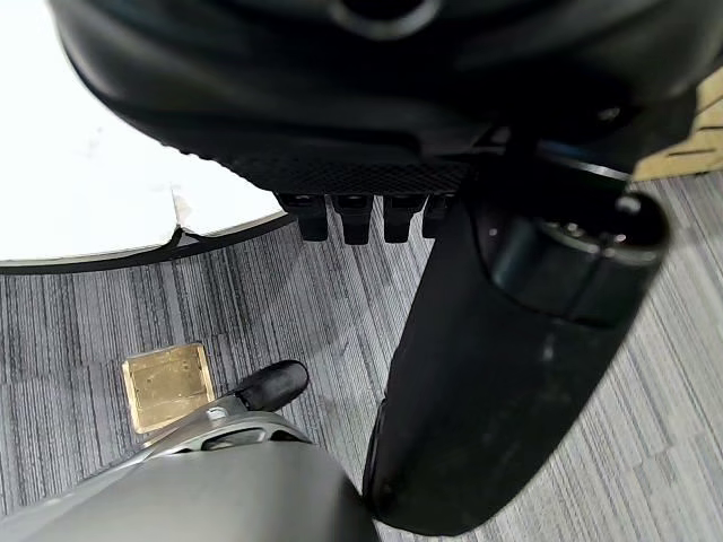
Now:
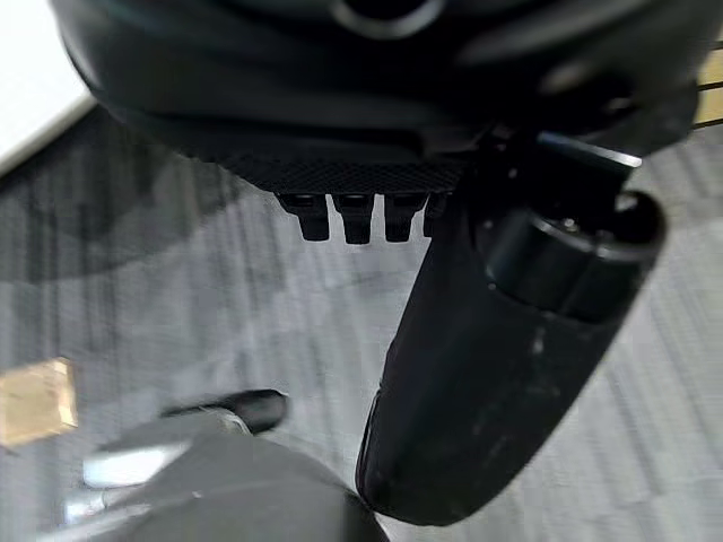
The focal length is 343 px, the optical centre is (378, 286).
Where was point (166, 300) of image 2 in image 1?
[290, 290]
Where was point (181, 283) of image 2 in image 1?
[301, 275]
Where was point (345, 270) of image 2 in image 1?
hidden
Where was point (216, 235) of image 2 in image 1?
hidden
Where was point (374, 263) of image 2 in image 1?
hidden
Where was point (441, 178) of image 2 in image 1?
on the gripper
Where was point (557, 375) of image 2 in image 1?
on the gripper
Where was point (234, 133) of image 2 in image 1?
on the gripper
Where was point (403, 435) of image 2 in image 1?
on the gripper
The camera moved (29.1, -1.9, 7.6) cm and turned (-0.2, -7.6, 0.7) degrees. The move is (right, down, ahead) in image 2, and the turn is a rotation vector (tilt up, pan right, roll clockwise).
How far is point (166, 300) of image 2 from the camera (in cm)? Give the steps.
Match in image 1: (290, 290)
Lens distortion: small
Without the rotation = (290, 290) rotated by (0.2, 7.6, -0.7) degrees = (337, 289)
Disparity in x = 337 - 166 = 171 px
Pixels from centre = 337 - 378 = -41 px
Depth = (focal length × move right - pixels from centre × move ahead) / disparity = (343 × 29.1 - (-41) × 7.6) / 171 = (9981.3 - (-311.6)) / 171 = 10292.9 / 171 = 60.2 cm
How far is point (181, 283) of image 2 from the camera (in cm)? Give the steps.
Match in image 1: (301, 275)
Lens distortion: small
Without the rotation = (301, 275) rotated by (0.2, 7.6, -0.7) degrees = (348, 275)
Disparity in x = 348 - 181 = 167 px
Pixels from centre = 348 - 378 = -30 px
Depth = (focal length × move right - pixels from centre × move ahead) / disparity = (343 × 29.1 - (-30) × 7.6) / 167 = (9981.3 - (-228)) / 167 = 10209.3 / 167 = 61.1 cm
